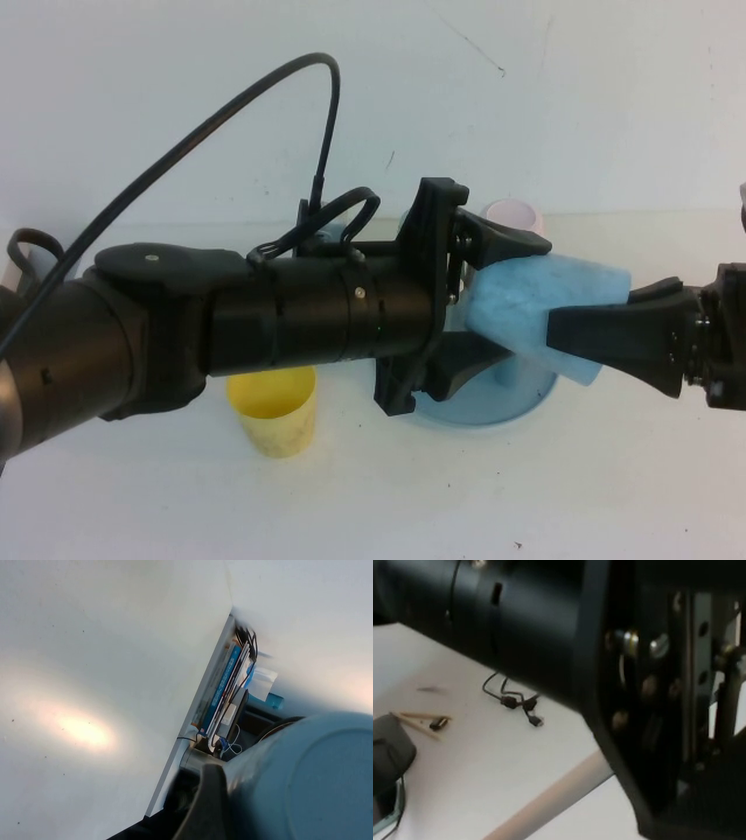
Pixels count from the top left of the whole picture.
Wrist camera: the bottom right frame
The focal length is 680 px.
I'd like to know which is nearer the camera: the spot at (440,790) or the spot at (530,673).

the spot at (530,673)

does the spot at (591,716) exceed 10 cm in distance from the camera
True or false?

true

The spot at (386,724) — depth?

approx. 98.9 cm

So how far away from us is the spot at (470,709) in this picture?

approx. 94.6 cm

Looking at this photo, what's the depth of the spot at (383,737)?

approx. 95.6 cm

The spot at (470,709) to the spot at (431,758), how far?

approx. 9.0 cm

